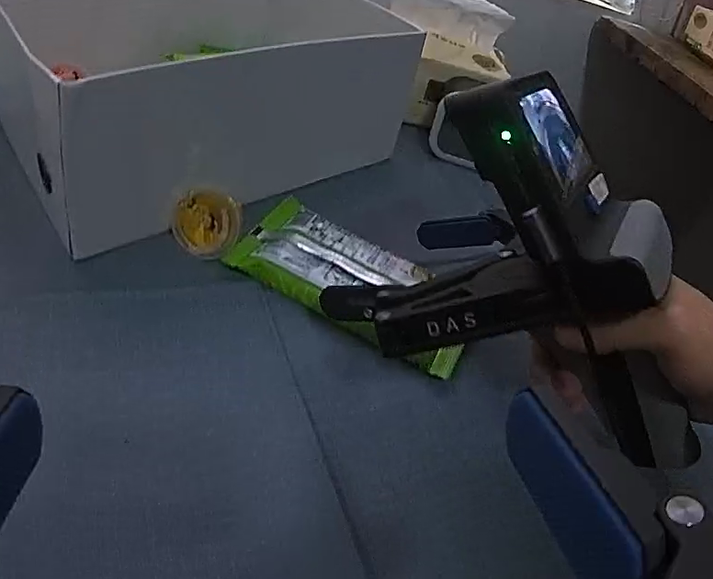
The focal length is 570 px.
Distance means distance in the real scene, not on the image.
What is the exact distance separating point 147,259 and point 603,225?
25.8cm

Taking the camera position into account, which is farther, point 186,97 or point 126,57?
point 126,57

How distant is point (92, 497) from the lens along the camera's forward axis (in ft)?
0.728

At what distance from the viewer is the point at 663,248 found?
23.2cm

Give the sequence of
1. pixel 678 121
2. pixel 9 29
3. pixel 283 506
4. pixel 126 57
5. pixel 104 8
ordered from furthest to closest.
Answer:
1. pixel 678 121
2. pixel 126 57
3. pixel 104 8
4. pixel 9 29
5. pixel 283 506

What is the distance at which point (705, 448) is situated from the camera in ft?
1.083

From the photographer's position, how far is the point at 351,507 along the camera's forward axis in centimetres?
25.6

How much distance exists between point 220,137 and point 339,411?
0.583ft

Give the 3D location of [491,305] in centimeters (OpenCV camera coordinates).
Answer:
(5.7, 0.7, 23.5)

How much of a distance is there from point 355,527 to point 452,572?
0.052m

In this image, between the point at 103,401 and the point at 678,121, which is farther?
the point at 678,121

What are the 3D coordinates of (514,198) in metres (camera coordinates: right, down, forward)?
(0.066, -0.036, 0.226)

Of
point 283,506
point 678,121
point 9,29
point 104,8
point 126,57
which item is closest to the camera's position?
point 283,506

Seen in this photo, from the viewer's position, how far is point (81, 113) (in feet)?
0.827

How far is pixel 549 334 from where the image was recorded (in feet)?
0.801

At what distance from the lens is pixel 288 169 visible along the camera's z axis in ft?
1.308

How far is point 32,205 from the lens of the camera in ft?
1.110

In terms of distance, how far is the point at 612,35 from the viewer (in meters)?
0.727

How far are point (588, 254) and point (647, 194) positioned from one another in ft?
3.538

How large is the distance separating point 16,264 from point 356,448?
22.7 centimetres

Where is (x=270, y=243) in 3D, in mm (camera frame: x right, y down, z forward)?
(-53, -29, 347)

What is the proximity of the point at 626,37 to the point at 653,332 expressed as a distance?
674mm

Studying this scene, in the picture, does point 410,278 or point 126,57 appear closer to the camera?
point 410,278
